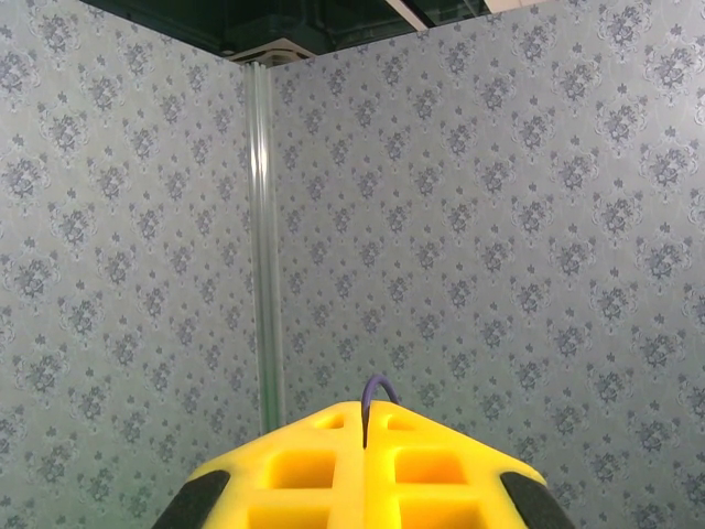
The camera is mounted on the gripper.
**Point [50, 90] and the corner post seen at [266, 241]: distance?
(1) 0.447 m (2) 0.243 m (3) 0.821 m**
1

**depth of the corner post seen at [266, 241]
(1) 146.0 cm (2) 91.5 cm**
2

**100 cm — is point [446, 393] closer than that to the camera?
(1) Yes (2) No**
1

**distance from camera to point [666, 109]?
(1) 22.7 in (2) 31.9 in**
1

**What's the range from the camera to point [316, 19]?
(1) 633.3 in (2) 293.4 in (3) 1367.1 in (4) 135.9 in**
4

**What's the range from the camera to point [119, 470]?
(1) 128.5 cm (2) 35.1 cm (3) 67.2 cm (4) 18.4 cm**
3

